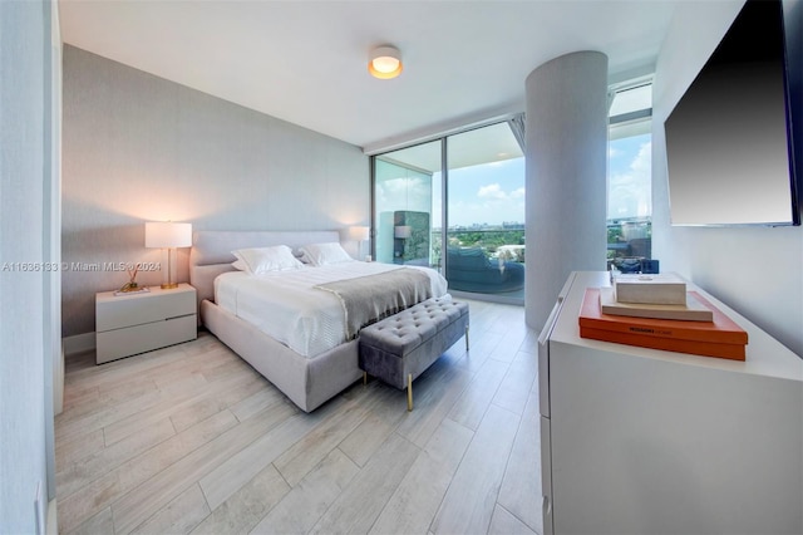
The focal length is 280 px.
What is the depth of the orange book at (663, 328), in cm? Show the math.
Edge pixels: (578, 317), (746, 331)
Actual span ~ 38.4 cm
Apparent span = sqrt((746 - 578)**2 + (331 - 317)**2) = 169 px
Depth = focal length * actual span / apparent span = 280 * 38.4 / 169 = 63.6 cm
